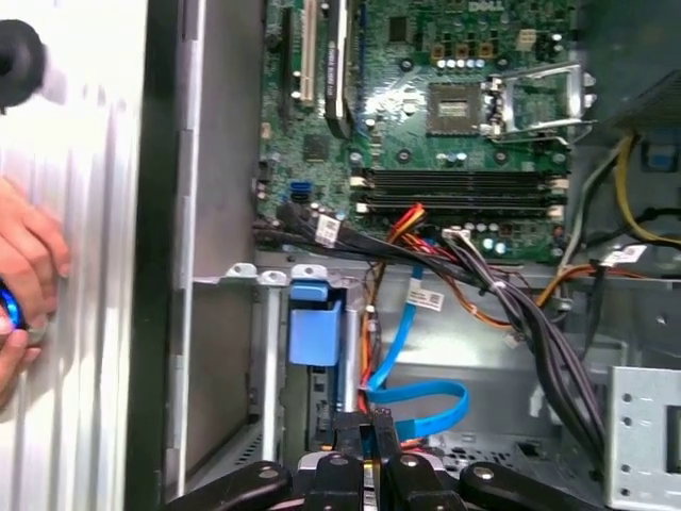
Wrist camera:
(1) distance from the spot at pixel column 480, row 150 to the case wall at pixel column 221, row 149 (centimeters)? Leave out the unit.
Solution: 19.6
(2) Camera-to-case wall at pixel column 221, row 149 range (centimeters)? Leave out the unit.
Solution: 28.5
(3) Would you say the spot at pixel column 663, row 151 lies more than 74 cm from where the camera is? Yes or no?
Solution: no
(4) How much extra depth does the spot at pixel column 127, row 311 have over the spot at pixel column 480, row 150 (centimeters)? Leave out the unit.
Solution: 5.7
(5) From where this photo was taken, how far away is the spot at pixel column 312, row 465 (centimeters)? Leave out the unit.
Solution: 11.0
